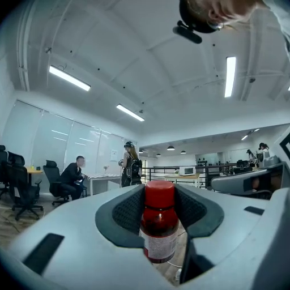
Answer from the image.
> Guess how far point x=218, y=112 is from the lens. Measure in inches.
I'd say 101.2 inches.
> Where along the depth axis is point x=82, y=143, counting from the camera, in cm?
The depth is 270.3 centimetres.
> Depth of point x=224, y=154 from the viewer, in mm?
Around 4516 millimetres.
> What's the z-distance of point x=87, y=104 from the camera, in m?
Around 2.862 metres.
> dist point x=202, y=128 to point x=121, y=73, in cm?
Close to 355.1 centimetres.
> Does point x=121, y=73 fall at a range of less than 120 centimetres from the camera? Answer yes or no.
No.
